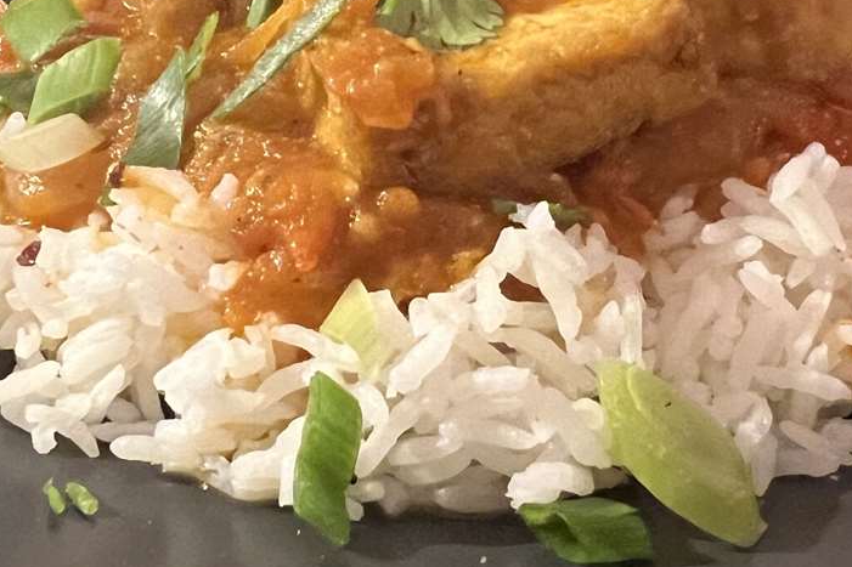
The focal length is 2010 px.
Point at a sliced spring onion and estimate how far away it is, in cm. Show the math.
Position in the image: (680, 453)
Opposite edges: (598, 366), (756, 538)
Apparent size = sqrt((756 - 598)**2 + (538 - 366)**2) = 234 px
Actual size ~ 3.0 cm
Depth = focal length * actual size / apparent size = 2010 * 3.0 / 234 = 25.8 cm
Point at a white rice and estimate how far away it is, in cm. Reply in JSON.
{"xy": [462, 344], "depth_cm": 28.9}
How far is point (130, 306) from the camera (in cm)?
29.7
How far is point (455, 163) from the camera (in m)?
0.30
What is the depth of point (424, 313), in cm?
29.0
